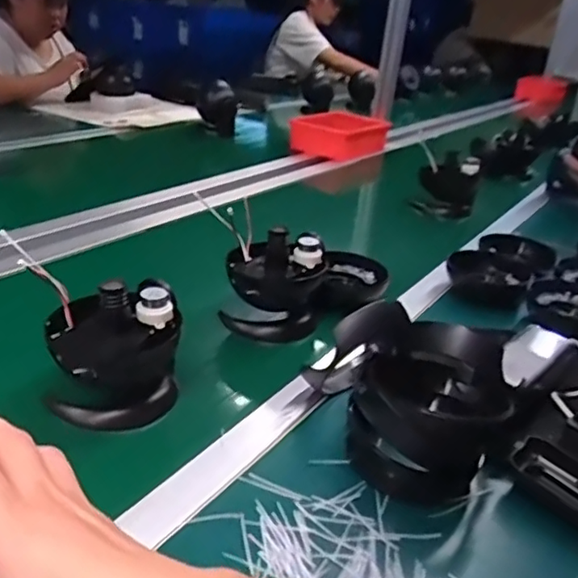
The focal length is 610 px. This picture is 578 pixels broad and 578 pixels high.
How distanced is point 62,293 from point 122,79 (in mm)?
1347

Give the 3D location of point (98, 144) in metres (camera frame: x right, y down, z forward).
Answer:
(-0.549, -0.418, 1.756)

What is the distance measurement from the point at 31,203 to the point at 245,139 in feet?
2.365

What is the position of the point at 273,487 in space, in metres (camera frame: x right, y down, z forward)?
(-0.013, 0.158, 0.484)

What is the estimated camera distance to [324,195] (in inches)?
67.63

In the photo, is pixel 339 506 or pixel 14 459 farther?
pixel 339 506

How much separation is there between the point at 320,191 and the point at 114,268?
0.899 m

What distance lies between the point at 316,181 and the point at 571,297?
996mm

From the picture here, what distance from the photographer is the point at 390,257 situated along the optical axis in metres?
1.828

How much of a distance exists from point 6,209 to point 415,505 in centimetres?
152.3

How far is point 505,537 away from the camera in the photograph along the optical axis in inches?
21.07

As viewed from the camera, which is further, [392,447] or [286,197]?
[286,197]

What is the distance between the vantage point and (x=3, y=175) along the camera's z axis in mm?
1628

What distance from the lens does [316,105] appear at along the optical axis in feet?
6.883

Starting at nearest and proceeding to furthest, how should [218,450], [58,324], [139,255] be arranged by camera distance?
[58,324], [218,450], [139,255]

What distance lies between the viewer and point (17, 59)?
1.711m

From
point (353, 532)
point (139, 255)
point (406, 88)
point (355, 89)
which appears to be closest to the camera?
point (353, 532)

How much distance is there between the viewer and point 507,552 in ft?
1.760

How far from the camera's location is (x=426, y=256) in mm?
1723

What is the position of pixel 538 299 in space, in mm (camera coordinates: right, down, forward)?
(330, 13, 803)

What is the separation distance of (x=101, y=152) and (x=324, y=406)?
4.654ft

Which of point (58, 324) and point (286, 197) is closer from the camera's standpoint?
point (58, 324)

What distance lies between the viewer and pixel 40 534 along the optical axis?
0.218 m
